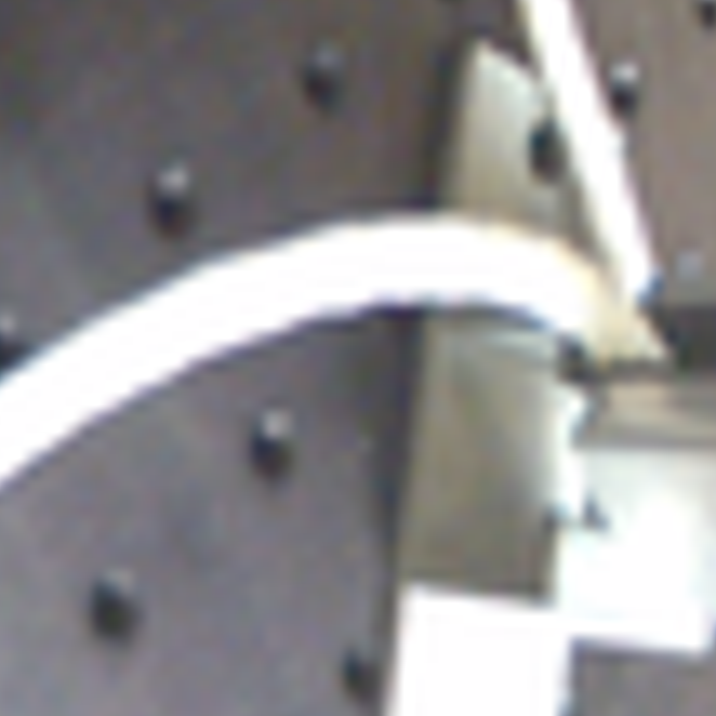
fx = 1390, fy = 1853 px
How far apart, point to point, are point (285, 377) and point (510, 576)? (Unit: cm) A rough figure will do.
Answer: Approximately 3 centimetres.
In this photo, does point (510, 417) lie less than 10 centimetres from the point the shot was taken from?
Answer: no
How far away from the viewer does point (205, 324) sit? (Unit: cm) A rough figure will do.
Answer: Depth: 13 centimetres.
